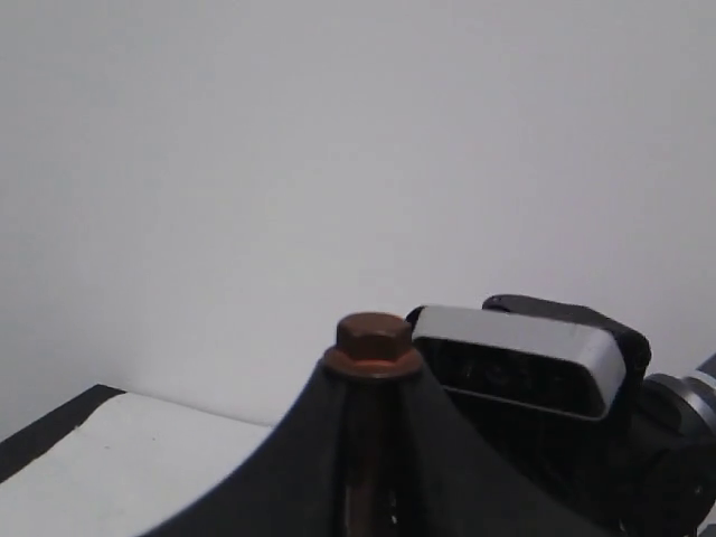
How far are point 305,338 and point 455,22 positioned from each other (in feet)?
1.191

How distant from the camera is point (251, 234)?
0.609 m

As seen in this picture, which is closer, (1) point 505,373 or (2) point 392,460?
(2) point 392,460

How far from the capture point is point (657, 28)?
1.528 ft

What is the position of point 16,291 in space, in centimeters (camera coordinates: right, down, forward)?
(-43.2, 5.9, 70.3)

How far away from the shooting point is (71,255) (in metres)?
0.670

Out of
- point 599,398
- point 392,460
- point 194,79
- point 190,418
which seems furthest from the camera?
point 190,418

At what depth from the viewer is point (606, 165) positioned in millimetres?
506

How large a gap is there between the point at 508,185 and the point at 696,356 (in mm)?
242

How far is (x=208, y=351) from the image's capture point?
66.3cm

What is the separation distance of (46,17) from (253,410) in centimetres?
49.2

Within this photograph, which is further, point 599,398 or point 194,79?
point 194,79

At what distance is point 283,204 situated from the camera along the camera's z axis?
1.935ft

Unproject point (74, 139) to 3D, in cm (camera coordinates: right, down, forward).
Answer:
(-31.9, -11.8, 62.5)

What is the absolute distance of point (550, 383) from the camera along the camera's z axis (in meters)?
0.187

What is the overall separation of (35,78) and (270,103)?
27.4 cm

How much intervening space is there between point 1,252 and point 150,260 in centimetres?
20.5

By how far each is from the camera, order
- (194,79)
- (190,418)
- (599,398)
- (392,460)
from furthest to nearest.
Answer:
(190,418)
(194,79)
(599,398)
(392,460)

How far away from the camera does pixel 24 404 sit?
2.473 feet

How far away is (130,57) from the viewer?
0.582m

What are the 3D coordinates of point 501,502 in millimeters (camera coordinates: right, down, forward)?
(17, 31, 67)

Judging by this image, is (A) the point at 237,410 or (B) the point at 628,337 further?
(A) the point at 237,410

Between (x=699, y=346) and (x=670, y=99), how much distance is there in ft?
0.766
